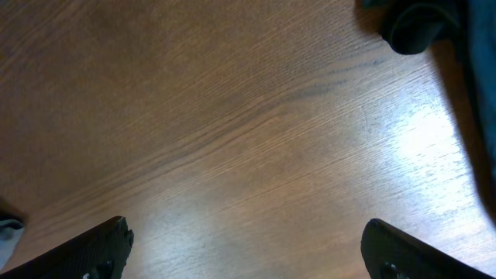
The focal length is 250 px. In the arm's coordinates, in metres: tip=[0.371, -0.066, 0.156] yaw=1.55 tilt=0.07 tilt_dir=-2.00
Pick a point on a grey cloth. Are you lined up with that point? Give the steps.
Grey cloth: pixel (12, 224)
Spot straight below the gripper: (257, 108)
Error right in the picture ≈ -0.322 m
Error up in the picture ≈ -0.167 m
Picture right, in the arm's axes = (cos(yaw), sin(yaw)) = (cos(1.55), sin(1.55)) = (0.021, 1.000)
Picture up, in the arm's axes = (-sin(yaw), cos(yaw)) = (-1.000, 0.021)
Move = error right × picture right + error up × picture up = -0.322 × (0.021, 1.000) + (-0.167) × (-1.000, 0.021) = (0.160, -0.326) m
Target = tip + move = (0.371, -0.066) + (0.160, -0.326) = (0.531, -0.392) m
Distance to move = √(0.160² + (-0.326)²) = 0.363 m
Lined up (within 0.02 m)? 0.363 ≥ 0.02, so no
